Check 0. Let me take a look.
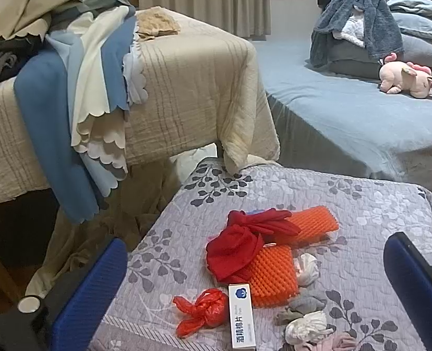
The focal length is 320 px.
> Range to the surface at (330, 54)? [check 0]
1638 millimeters
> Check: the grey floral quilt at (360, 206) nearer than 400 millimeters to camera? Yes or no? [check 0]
No
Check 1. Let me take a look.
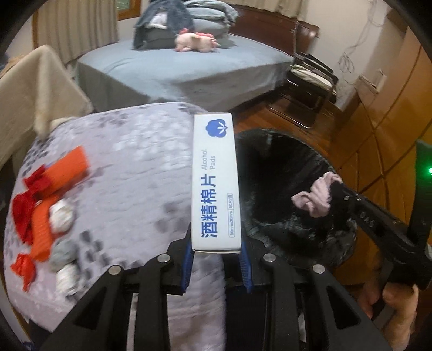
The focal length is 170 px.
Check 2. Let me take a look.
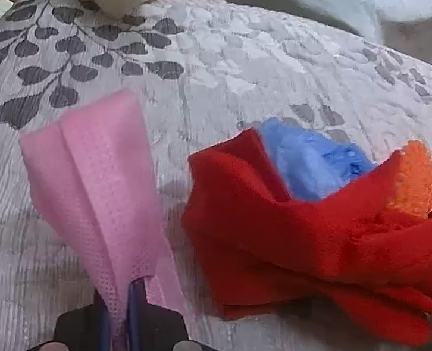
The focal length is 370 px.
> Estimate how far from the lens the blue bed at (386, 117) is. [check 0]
1081 millimeters
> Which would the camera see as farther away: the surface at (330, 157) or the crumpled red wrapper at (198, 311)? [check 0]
The surface at (330, 157)
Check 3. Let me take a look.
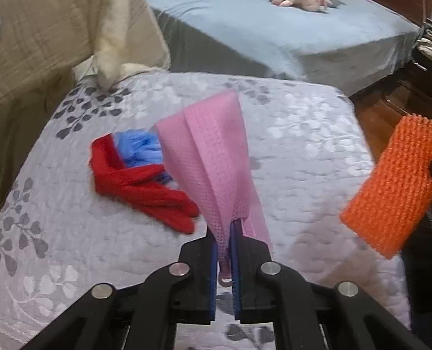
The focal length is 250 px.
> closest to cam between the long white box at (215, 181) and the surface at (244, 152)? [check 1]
The long white box at (215, 181)
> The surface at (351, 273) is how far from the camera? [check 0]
516 millimeters
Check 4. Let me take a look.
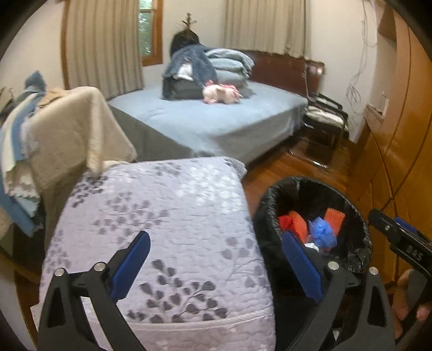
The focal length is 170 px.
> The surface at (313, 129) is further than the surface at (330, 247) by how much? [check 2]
121 millimeters
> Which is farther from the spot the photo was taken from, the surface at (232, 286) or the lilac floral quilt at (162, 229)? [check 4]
The lilac floral quilt at (162, 229)
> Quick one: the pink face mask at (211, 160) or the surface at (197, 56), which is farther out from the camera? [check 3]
The surface at (197, 56)
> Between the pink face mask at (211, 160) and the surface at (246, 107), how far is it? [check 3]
344 millimeters
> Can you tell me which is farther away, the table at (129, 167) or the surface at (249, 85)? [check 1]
The surface at (249, 85)
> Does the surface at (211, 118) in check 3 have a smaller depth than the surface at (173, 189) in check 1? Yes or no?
Yes
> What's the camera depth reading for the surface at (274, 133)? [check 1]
381 millimeters
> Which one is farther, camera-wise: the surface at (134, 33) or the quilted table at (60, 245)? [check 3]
The surface at (134, 33)
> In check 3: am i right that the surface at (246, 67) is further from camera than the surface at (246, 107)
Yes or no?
Yes
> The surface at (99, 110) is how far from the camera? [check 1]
1073 millimeters
